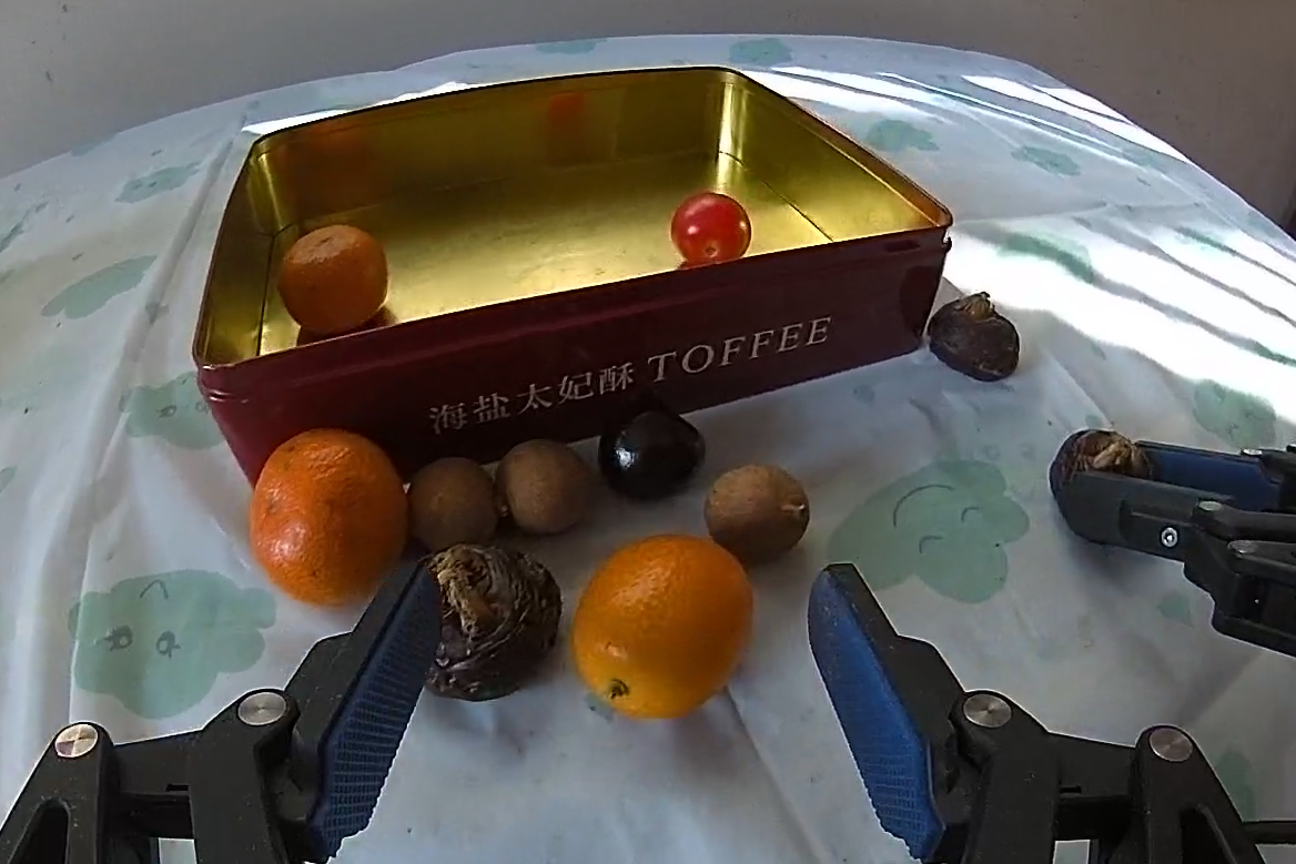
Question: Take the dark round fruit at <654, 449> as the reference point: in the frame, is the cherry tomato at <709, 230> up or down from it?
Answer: up

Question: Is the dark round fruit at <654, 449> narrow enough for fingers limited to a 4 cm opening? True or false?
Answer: true

